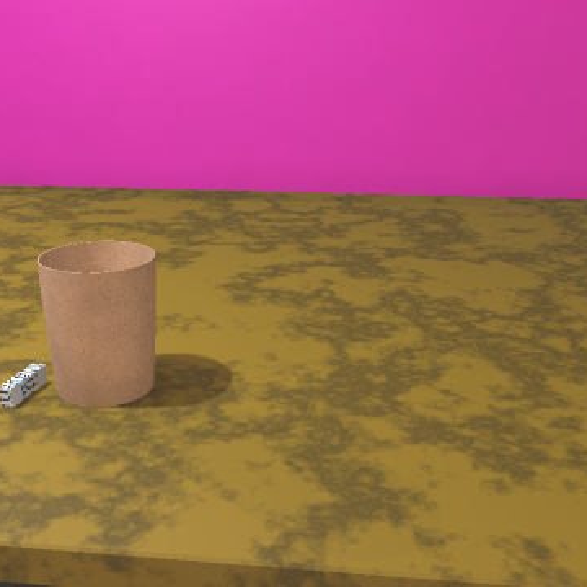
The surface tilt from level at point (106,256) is 89°.
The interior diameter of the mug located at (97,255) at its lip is 91mm.
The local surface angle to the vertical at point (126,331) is 3°.
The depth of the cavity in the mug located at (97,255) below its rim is 109mm.
